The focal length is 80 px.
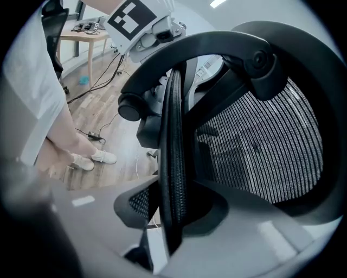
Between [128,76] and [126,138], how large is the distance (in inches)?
51.49

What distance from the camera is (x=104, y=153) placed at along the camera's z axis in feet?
2.097

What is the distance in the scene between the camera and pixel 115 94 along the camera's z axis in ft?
3.268

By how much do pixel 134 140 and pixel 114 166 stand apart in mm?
383

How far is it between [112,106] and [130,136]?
0.496 meters

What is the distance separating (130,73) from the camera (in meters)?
1.322

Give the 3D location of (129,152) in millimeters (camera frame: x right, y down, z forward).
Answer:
(-512, 175, 863)

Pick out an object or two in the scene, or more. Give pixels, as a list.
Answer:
- mesh (260,147)
- small wooden table (82,35)

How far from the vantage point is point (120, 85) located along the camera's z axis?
1103 millimetres

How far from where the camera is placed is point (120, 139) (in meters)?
0.852

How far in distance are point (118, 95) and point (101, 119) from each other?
484 millimetres

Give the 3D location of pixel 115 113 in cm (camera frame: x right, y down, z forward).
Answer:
(-77.6, -31.3, 91.2)

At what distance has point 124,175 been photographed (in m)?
0.731

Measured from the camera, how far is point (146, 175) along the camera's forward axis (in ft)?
2.850

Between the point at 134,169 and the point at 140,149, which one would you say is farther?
the point at 140,149

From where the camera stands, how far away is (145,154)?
0.963 m
